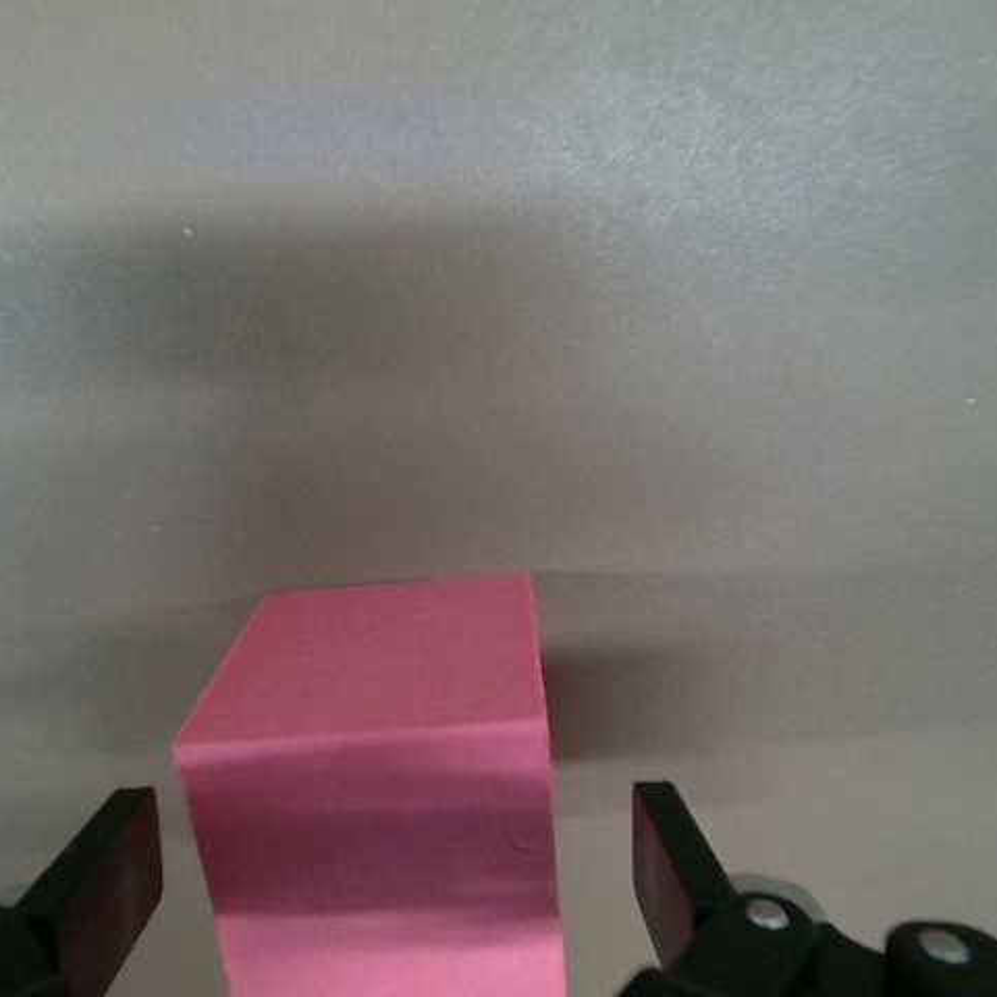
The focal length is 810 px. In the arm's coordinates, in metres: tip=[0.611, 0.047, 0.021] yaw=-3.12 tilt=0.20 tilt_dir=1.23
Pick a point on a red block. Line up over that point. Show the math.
Red block: pixel (374, 798)
Spot straight below the gripper: (398, 794)
Error right in the image ≈ 0.002 m
Error up in the image ≈ 0.027 m
Image right, in the arm's axes = (cos(yaw), sin(yaw)) = (cos(-3.12), sin(-3.12)) = (-1.000, -0.022)
Image up, in the arm's axes = (-sin(yaw), cos(yaw)) = (0.022, -1.000)
Move = error right × image right + error up × image up = 0.002 × (-1.000, -0.022) + 0.027 × (0.022, -1.000) = (-0.001, -0.027) m
Target = tip + move = (0.611, 0.047) + (-0.001, -0.027) = (0.610, 0.020) m
Length of the move = √((-0.001)² + (-0.027)²) = 0.027 m
Lined up before the move (within 0.02 m)? 0.027 ≥ 0.02, so no
